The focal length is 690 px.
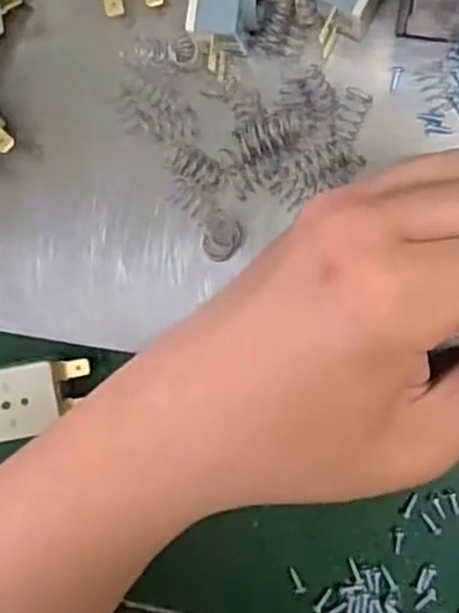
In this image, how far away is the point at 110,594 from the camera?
0.249m

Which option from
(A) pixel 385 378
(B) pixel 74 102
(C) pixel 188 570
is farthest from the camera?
(C) pixel 188 570

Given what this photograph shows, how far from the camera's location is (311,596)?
0.912 feet

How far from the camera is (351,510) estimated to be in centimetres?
27.4

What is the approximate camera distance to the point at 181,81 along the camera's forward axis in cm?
24.5

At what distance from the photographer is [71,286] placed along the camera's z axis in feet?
0.866

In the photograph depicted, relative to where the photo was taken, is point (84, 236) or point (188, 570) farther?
point (188, 570)

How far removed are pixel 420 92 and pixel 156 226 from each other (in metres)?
0.106

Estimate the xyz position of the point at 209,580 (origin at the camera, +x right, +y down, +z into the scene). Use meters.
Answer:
(-0.007, 0.106, 0.288)

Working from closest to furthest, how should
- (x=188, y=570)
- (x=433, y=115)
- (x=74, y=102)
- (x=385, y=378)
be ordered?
(x=385, y=378) < (x=433, y=115) < (x=74, y=102) < (x=188, y=570)

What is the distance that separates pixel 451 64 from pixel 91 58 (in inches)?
5.20

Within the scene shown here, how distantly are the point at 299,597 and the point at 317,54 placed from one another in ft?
0.670

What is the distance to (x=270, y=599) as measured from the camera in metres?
0.283

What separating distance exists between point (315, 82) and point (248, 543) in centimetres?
17.8

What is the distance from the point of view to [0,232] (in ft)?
0.883

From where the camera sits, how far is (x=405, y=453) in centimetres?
19.3

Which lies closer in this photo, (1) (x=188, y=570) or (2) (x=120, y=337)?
(2) (x=120, y=337)

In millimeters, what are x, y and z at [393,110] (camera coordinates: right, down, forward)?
(58, -70, 236)

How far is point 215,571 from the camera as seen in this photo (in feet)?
0.943

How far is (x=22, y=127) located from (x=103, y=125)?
1.47 inches

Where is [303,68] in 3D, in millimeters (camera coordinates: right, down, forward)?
(26, -84, 233)

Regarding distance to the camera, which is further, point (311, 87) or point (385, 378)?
point (311, 87)
